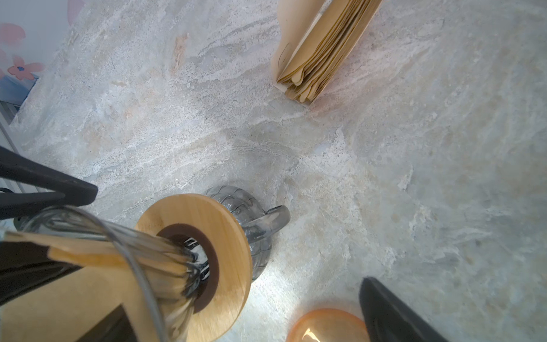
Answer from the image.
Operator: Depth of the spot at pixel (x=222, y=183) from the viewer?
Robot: around 25.7 centimeters
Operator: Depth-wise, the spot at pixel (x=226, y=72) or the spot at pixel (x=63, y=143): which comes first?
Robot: the spot at pixel (x=226, y=72)
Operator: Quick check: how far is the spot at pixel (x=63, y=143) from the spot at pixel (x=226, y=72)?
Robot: around 29.8 centimeters
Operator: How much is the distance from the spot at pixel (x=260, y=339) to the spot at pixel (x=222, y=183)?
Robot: around 18.0 centimeters
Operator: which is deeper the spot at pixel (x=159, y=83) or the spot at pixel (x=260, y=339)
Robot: the spot at pixel (x=159, y=83)
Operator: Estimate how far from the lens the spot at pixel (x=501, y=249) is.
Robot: around 19.9 centimeters
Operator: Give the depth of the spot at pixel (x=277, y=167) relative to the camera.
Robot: around 24.3 centimeters
